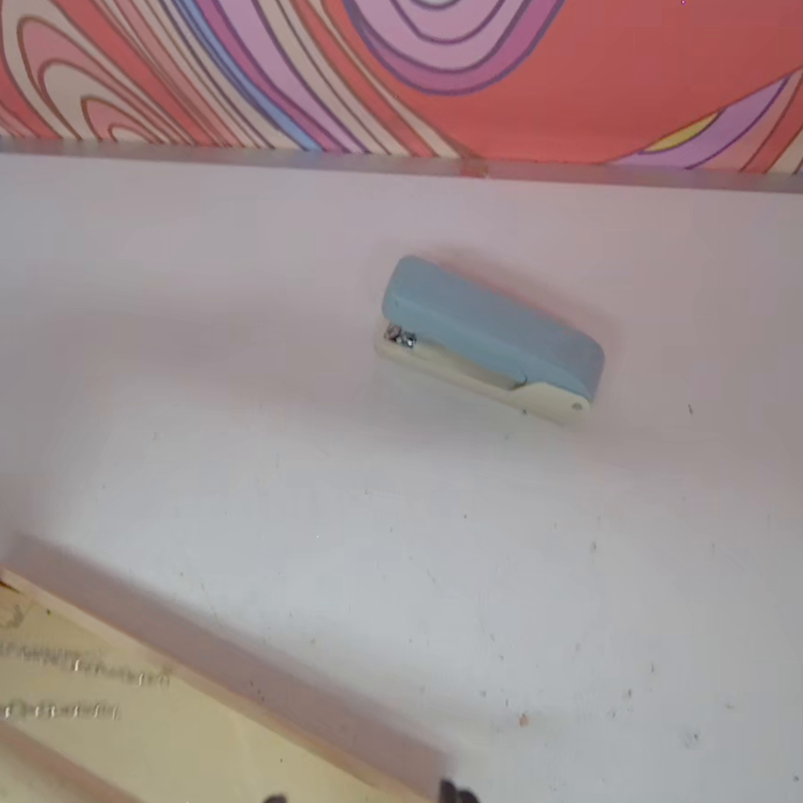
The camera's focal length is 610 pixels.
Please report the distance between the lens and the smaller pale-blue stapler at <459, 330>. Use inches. About 15 in.
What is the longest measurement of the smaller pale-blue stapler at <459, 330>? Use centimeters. About 14 cm.
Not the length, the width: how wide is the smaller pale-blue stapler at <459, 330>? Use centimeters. About 6 cm.
